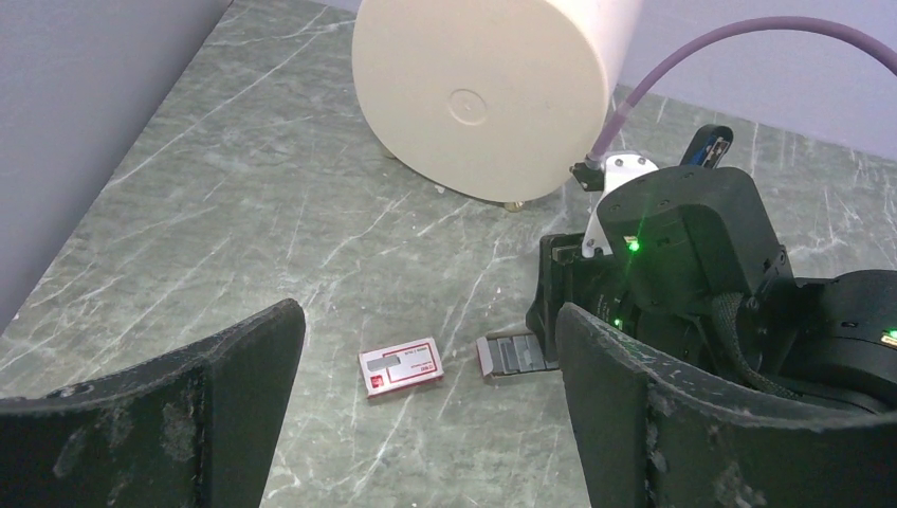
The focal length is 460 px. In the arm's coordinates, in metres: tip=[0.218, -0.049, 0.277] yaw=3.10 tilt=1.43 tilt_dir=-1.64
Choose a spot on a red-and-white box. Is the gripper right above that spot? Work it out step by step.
Red-and-white box: at (403, 365)
Spot straight below the gripper: (373, 440)
Offset right in the picture ≈ 0.020 m
Offset up in the picture ≈ 0.060 m
Picture right, in the arm's axes = (cos(yaw), sin(yaw)) = (cos(3.10), sin(3.10)) = (-0.999, 0.042)
Picture up, in the arm's axes = (-sin(yaw), cos(yaw)) = (-0.042, -0.999)
Move = offset right × picture right + offset up × picture up = 0.020 × (-0.999, 0.042) + 0.060 × (-0.042, -0.999) = (-0.023, -0.059) m
Goal = tip + move = (0.218, -0.049) + (-0.023, -0.059) = (0.195, -0.108) m
Distance to move = √((-0.023)² + (-0.059)²) = 0.063 m
Lined up (within 0.02 m)? 0.063 ≥ 0.02, so no
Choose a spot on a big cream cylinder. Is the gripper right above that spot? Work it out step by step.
Big cream cylinder: at (487, 74)
Spot straight below the gripper: (373, 440)
Offset right in the picture ≈ 0.055 m
Offset up in the picture ≈ 0.249 m
Picture right, in the arm's axes = (cos(yaw), sin(yaw)) = (cos(3.10), sin(3.10)) = (-0.999, 0.042)
Picture up, in the arm's axes = (-sin(yaw), cos(yaw)) = (-0.042, -0.999)
Move = offset right × picture right + offset up × picture up = 0.055 × (-0.999, 0.042) + 0.249 × (-0.042, -0.999) = (-0.065, -0.246) m
Goal = tip + move = (0.218, -0.049) + (-0.065, -0.246) = (0.153, -0.295) m
Distance to move = √((-0.065)² + (-0.246)²) = 0.254 m
Lined up (within 0.02 m)? 0.254 ≥ 0.02, so no
